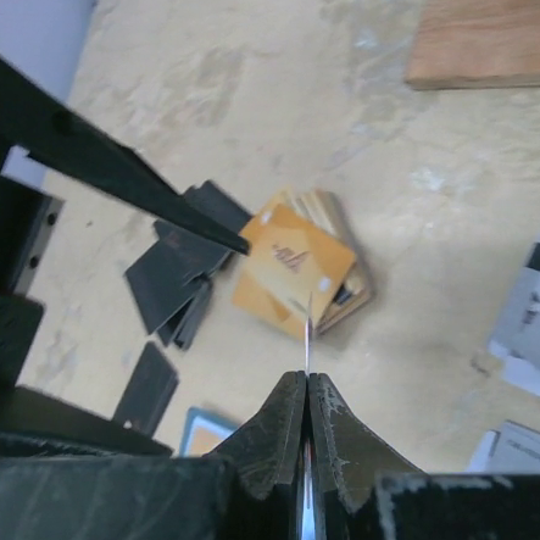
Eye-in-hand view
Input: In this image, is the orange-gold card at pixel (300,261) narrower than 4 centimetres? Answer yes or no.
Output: no
